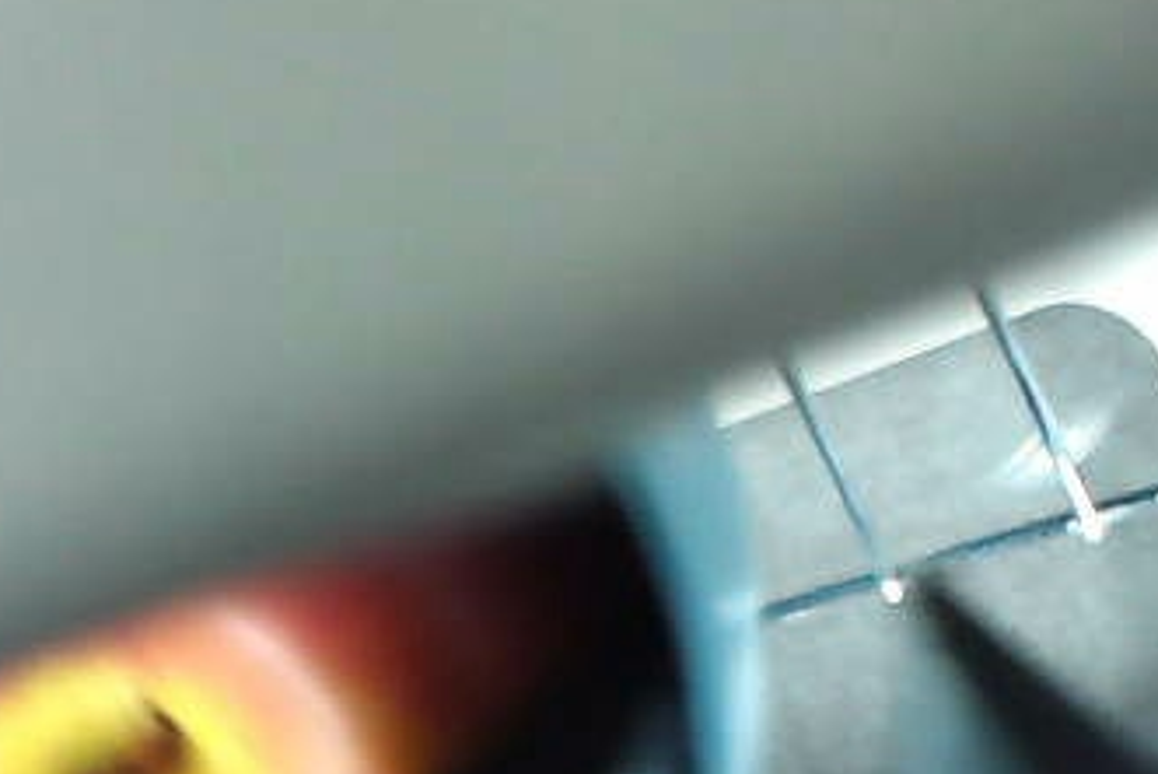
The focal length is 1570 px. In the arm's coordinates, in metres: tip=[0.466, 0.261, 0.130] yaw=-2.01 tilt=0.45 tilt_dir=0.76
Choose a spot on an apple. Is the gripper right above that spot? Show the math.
Apple: pixel (85, 761)
Going straight down, the gripper lands at: (1109, 347)
Error right in the image ≈ -0.025 m
Error up in the image ≈ 0.006 m (measured parallel to the ground, though from here the point appears below the landing spot)
Image right, in the arm's axes = (cos(yaw), sin(yaw)) = (cos(-2.01), sin(-2.01)) = (-0.425, -0.905)
Image up, in the arm's axes = (-sin(yaw), cos(yaw)) = (0.905, -0.425)
Move = error right × image right + error up × image up = -0.025 × (-0.425, -0.905) + 0.006 × (0.905, -0.425) = (0.016, 0.020) m
Target = tip + move = (0.466, 0.261) + (0.016, 0.020) = (0.482, 0.281) m
Length of the move = √(0.016² + 0.020²) = 0.026 m
Lined up (within 0.02 m)? 0.026 ≥ 0.02, so no
